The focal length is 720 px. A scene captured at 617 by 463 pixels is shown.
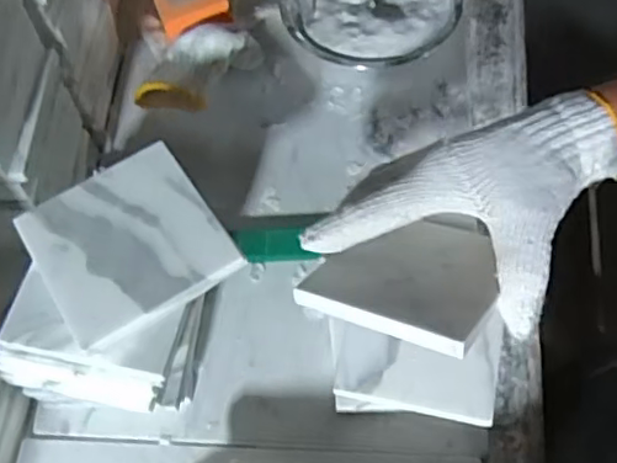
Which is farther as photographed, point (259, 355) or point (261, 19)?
point (261, 19)

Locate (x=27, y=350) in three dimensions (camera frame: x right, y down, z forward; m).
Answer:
(-0.159, 0.067, 0.405)

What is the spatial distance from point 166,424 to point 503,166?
27.6cm

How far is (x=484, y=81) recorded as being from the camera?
24.40 inches

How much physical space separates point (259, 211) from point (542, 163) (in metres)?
0.242

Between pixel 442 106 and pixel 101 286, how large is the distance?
334 mm

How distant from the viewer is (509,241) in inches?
14.68

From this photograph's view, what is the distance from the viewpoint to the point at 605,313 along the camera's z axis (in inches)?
42.33

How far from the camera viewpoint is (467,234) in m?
0.431

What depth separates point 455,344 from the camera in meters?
0.347

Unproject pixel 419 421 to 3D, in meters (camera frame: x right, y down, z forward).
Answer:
(0.073, 0.125, 0.472)

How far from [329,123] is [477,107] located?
126mm

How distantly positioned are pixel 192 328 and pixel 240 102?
21.4 centimetres

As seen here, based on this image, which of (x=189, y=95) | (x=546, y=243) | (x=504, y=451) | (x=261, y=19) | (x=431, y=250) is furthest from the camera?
(x=261, y=19)

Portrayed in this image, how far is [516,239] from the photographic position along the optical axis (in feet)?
1.218

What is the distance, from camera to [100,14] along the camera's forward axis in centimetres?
58.0

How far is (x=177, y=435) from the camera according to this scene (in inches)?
18.80

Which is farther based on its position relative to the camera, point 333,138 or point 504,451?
point 333,138

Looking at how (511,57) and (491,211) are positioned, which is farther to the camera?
(511,57)

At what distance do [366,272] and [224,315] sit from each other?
151 mm

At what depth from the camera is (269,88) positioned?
60.9 cm

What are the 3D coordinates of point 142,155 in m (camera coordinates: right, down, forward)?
(-0.102, -0.046, 0.436)

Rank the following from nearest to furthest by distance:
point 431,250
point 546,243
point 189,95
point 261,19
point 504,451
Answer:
1. point 546,243
2. point 431,250
3. point 504,451
4. point 189,95
5. point 261,19
